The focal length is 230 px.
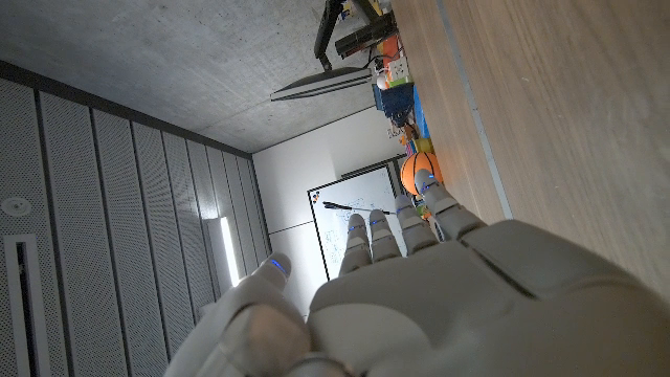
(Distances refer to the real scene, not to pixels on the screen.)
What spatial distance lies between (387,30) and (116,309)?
1616 mm

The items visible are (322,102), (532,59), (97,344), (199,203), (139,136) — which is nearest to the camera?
(532,59)

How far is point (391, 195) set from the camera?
1.98 metres

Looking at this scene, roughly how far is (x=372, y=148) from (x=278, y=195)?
1081 mm

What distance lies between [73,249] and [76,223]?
115 millimetres

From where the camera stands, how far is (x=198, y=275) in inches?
63.53

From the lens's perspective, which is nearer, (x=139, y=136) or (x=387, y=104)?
(x=387, y=104)

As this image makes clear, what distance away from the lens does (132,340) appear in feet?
3.83

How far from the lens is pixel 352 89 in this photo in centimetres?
194.0

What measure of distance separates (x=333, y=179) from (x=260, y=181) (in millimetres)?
835

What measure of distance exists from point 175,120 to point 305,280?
5.520 ft

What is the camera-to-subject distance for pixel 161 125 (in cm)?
166.7

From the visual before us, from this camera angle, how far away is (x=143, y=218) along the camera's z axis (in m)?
1.39

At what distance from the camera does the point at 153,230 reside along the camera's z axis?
1415 millimetres

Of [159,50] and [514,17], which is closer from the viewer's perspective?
[514,17]

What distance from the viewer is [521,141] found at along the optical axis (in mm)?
208

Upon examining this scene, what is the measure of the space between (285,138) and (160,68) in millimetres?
1275

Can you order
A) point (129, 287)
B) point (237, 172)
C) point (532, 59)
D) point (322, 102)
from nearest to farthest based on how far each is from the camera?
point (532, 59) < point (129, 287) < point (322, 102) < point (237, 172)

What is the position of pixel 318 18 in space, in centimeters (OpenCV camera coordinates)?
(-9.1, -87.1, 120.9)

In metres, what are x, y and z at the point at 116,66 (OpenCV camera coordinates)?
(-1.100, -0.616, 1.163)

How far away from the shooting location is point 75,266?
105.2 centimetres

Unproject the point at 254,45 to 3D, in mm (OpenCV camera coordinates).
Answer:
(-444, -777, 1269)

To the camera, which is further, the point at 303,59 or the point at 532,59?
the point at 303,59
